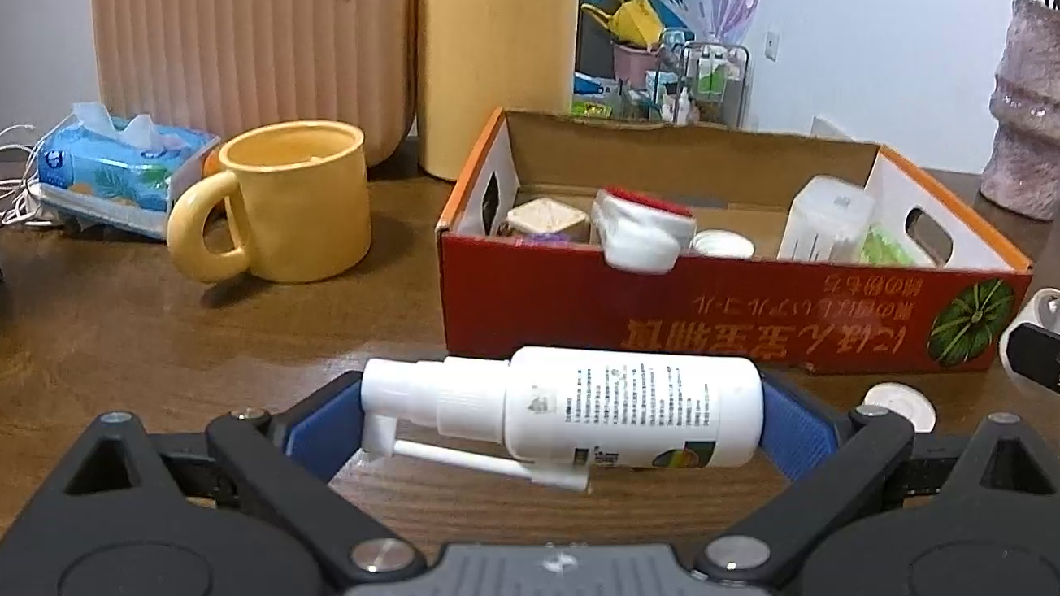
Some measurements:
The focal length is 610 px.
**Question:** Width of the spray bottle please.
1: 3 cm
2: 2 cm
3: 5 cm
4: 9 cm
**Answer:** 1

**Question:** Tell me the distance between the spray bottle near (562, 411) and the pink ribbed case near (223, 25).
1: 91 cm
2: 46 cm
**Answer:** 2

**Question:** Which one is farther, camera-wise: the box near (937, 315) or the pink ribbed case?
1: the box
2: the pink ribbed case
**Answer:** 2

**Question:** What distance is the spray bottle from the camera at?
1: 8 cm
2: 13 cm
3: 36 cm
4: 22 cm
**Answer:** 2

